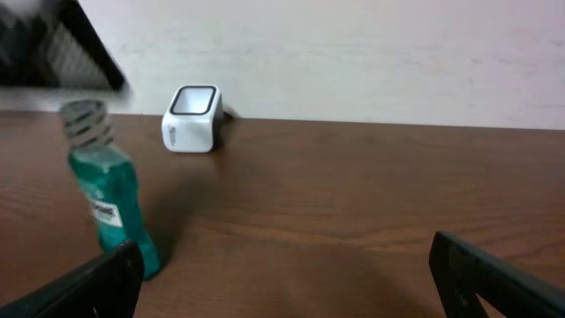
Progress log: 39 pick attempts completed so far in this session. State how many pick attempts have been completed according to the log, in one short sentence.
39 pick attempts have been completed.
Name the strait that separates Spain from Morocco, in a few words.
Strait of Gibraltar
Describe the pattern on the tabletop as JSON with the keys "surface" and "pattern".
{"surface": "tabletop", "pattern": "wood grain"}
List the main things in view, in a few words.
Teal bottle, white boxy device, brown table, white wall, black gripper fingers
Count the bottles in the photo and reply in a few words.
One bottle
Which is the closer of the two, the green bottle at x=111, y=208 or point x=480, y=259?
point x=480, y=259
